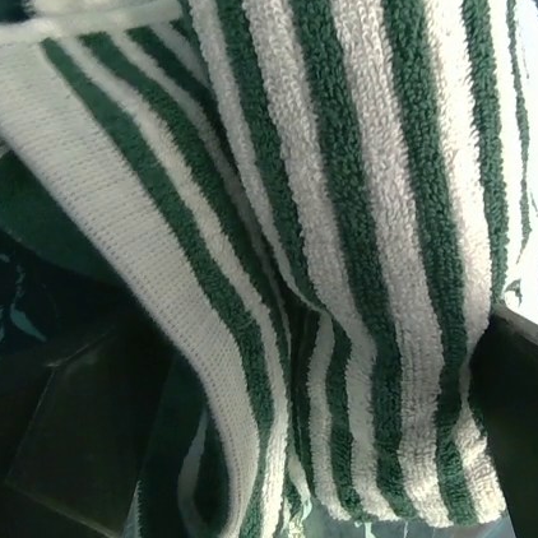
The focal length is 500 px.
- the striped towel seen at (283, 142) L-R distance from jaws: left 0.2 inches
